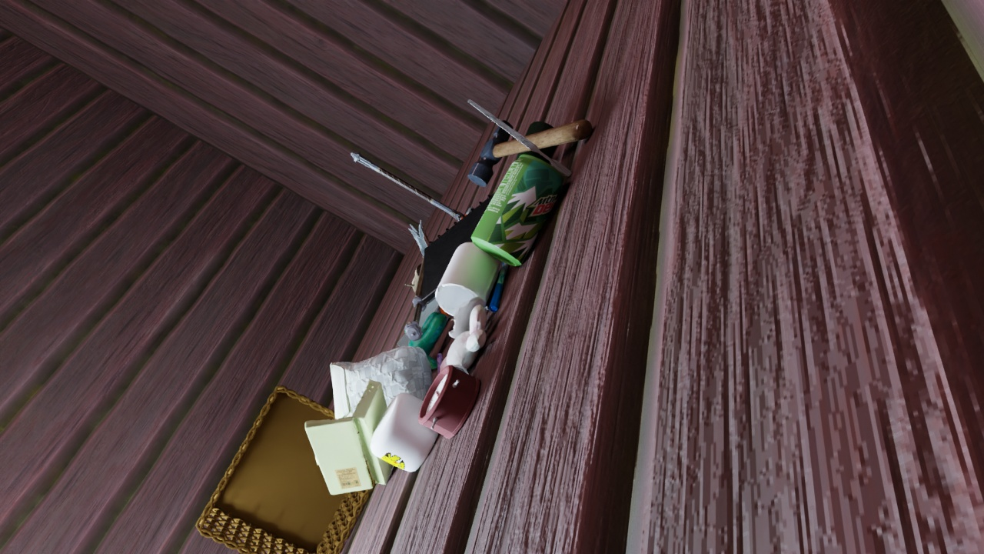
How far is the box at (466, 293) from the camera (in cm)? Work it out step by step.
Opposite edges: (489, 253), (450, 336)
Actual span across the line of sight ≈ 13.4 cm
Apparent span = √((489 - 450)² + (336 - 253)²) = 92 px
Focal length ≈ 710 px
Depth = focal length × actual span / apparent span = 710 × 13.4 / 92 = 103.4 cm
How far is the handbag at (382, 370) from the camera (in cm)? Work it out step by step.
Opposite edges: (332, 391), (431, 367)
Actual span across the line of sight ≈ 16.3 cm
Apparent span = √((431 - 332)² + (391 - 367)²) = 102 px
Depth = focal length × actual span / apparent span = 710 × 16.3 / 102 = 113.5 cm
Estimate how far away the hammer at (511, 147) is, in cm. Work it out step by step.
Opposite edges: (468, 178), (592, 124)
Actual span across the line of sight ≈ 22.6 cm
Apparent span = √((592 - 468)² + (178 - 124)²) = 135 px
Depth = focal length × actual span / apparent span = 710 × 22.6 / 135 = 118.9 cm
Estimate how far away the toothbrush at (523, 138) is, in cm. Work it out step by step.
Opposite edges: (468, 99), (570, 176)
Actual span across the line of sight ≈ 18.5 cm
Apparent span = √((570 - 468)² + (176 - 99)²) = 128 px
Depth = focal length × actual span / apparent span = 710 × 18.5 / 128 = 102.6 cm
